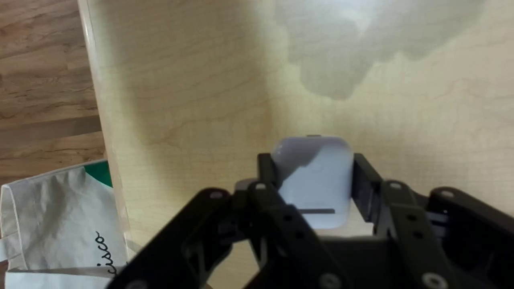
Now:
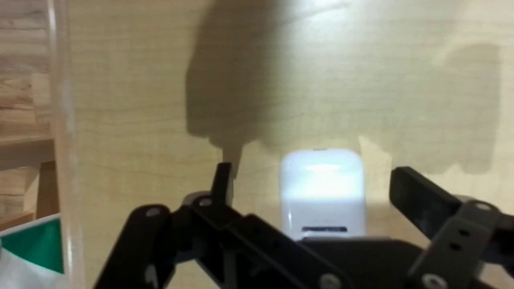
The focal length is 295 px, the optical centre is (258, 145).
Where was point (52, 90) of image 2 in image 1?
[89, 58]
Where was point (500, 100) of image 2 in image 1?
[313, 14]
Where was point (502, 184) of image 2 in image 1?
[325, 67]
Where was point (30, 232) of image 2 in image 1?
[103, 164]
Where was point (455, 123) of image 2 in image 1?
[291, 33]
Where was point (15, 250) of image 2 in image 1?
[93, 174]
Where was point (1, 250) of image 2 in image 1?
[85, 173]
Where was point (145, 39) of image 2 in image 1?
[126, 19]
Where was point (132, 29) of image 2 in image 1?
[119, 15]
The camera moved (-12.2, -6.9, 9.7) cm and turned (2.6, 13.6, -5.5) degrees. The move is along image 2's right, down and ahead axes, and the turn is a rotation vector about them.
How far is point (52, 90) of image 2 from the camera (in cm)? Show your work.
Match in image 1: (89, 58)
Lens distortion: small
Corrected for the turn = (89, 58) rotated by (-2.6, -13.6, 5.5) degrees = (-6, 35)
Shift in x = -6 − 52 = -58 px
Pixels from centre = -6 − 258 = -264 px
Depth = (focal length × move right − pixels from centre × move ahead) / shift = (295 × (-12.2) − (-264) × 9.7) / (-58) = (-3599 − (-2560.8)) / (-58) = -1038.2 / (-58) = 17.9 cm
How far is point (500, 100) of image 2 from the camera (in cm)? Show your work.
Match in image 1: (313, 14)
Lens distortion: small
Corrected for the turn = (313, 14) rotated by (-2.6, -13.6, 5.5) degrees = (253, 34)
Shift in x = 253 − 500 = -247 px
Pixels from centre = 253 − 258 = -5 px
Depth = (focal length × move right − pixels from centre × move ahead) / shift = (295 × (-12.2) − (-5) × 9.7) / (-247) = (-3599 − (-48.5)) / (-247) = -3550.5 / (-247) = 14.4 cm
